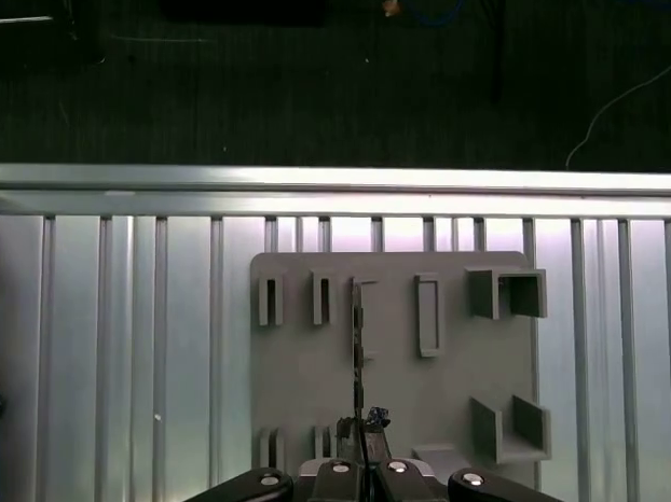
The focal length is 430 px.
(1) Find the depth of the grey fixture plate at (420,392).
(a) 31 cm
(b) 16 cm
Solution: (a) 31 cm
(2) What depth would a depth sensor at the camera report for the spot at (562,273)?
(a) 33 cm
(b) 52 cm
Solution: (a) 33 cm
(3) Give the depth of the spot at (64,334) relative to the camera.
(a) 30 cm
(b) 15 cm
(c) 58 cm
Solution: (a) 30 cm
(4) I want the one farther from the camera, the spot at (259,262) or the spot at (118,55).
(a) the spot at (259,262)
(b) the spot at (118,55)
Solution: (b) the spot at (118,55)
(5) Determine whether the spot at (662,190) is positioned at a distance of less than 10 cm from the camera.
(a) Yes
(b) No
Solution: (b) No
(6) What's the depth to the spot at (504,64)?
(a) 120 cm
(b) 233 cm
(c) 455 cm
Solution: (a) 120 cm
